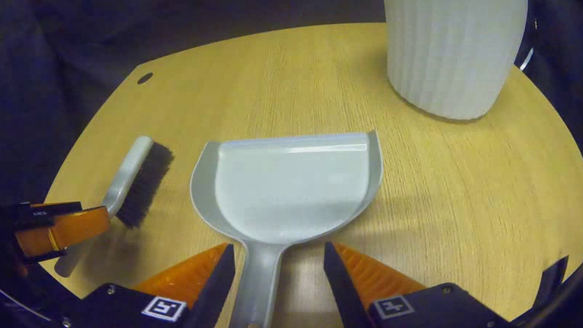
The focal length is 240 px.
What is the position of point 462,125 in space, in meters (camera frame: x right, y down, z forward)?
(0.233, -0.053, 0.248)

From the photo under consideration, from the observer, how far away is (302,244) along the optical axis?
20.6 cm

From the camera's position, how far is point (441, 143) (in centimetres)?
24.2

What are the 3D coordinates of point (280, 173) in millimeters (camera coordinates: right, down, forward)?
(-11, 11, 254)

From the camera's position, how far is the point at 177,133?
0.337m

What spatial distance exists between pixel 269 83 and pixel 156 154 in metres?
0.229

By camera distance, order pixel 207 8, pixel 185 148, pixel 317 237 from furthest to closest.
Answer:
pixel 207 8 → pixel 185 148 → pixel 317 237

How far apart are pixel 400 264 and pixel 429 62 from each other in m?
0.241

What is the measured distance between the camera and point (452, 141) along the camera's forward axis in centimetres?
23.9

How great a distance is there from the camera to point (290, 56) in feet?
1.379

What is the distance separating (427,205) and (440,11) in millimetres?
224

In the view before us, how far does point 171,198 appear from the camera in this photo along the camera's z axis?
10.33 inches

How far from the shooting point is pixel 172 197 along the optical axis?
0.263m

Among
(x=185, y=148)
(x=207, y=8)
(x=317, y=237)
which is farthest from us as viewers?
(x=207, y=8)

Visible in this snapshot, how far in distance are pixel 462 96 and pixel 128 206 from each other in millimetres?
465

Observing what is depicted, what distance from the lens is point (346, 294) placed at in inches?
3.77

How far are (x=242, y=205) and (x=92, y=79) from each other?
3.330 ft

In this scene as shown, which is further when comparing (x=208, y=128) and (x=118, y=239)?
(x=208, y=128)

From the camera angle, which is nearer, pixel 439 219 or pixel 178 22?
pixel 439 219

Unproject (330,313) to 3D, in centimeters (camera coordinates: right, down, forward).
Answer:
(3.6, 14.9, 16.2)

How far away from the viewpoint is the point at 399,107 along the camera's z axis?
287 mm

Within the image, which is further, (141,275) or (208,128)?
(208,128)

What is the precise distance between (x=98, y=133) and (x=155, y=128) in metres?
0.213
